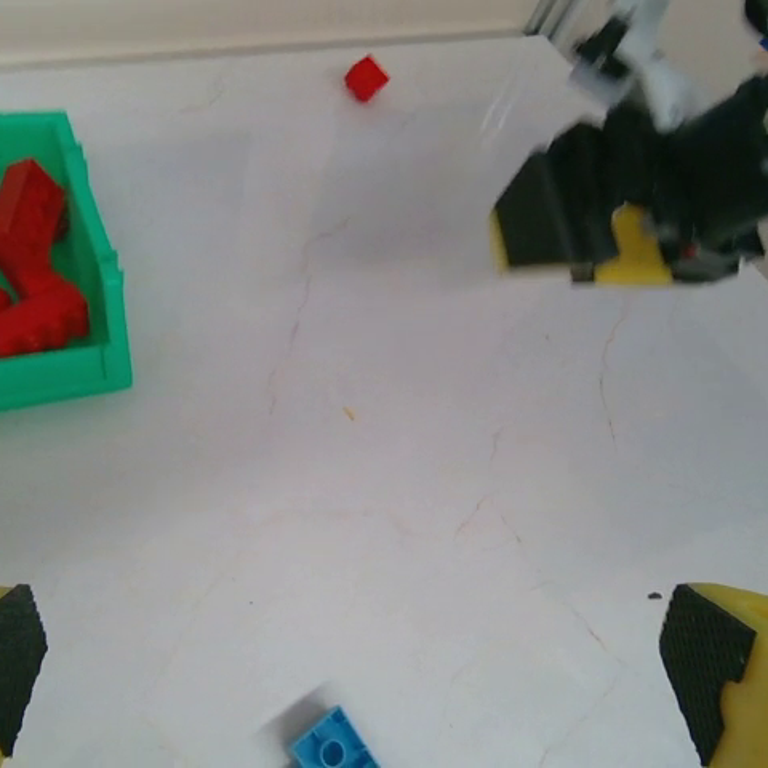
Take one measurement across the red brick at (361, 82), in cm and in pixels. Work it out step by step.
Physical size ≈ 3.8 cm
Edges: (350, 94), (378, 66)
Apparent size = √((378 - 350)² + (94 - 66)²) = 40 px
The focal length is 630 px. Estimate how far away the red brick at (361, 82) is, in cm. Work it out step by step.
Depth = focal length × physical size / apparent size = 630 × 3.8 / 40 = 59.9 cm
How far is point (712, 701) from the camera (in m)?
0.082
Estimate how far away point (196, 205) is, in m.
0.496
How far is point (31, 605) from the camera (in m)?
0.094
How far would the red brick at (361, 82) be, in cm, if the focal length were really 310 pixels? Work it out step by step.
Depth = focal length × physical size / apparent size = 310 × 3.8 / 40 = 29.4 cm
